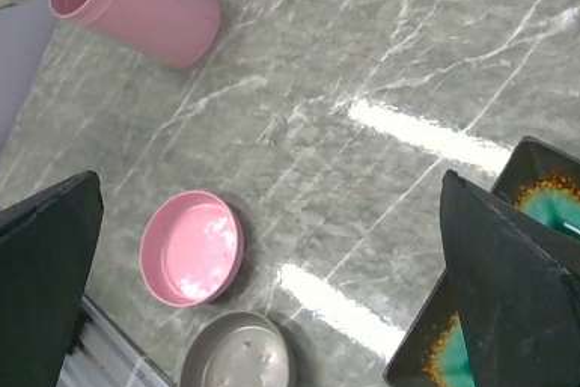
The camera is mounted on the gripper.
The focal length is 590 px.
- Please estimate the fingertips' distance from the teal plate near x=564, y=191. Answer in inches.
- 12.4 inches
